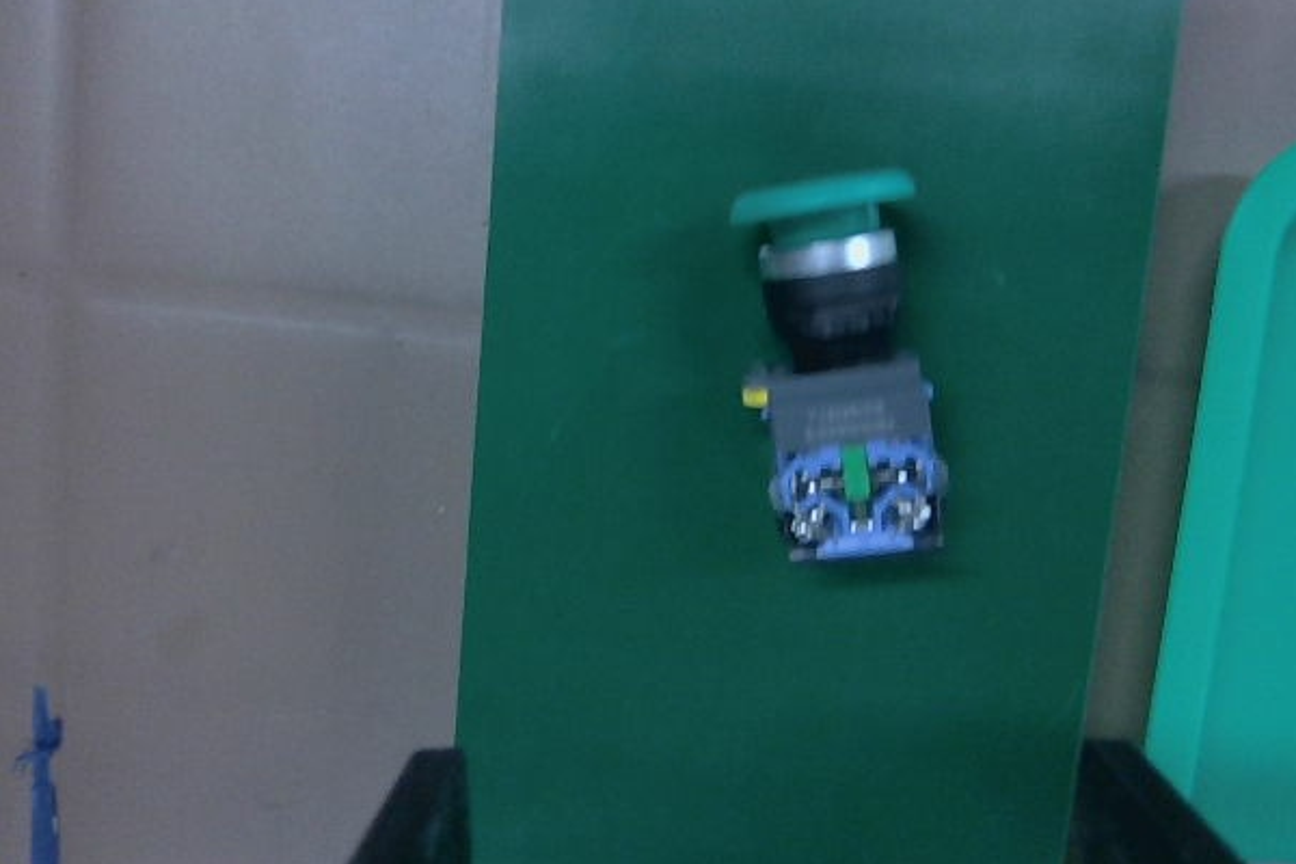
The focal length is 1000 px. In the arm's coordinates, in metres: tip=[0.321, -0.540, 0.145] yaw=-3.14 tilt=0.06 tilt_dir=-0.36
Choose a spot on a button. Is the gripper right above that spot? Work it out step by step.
Button: pixel (847, 374)
Where the gripper would land: (765, 634)
Gap right in the image ≈ 0.018 m
Gap up in the image ≈ 0.061 m
Image right, in the arm's axes = (cos(yaw), sin(yaw)) = (cos(-3.14), sin(-3.14)) = (-1.000, -0.002)
Image up, in the arm's axes = (-sin(yaw), cos(yaw)) = (0.002, -1.000)
Move = gap right * image right + gap up * image up = 0.018 * (-1.000, -0.002) + 0.061 * (0.002, -1.000) = (-0.018, -0.061) m
New position = tip + move = (0.321, -0.540) + (-0.018, -0.061) = (0.303, -0.601) m
Distance to move = sqrt((-0.018)^2 + (-0.061)^2) = 0.064 m
Lined up (within 0.02 m)? 0.064 >= 0.02, so no
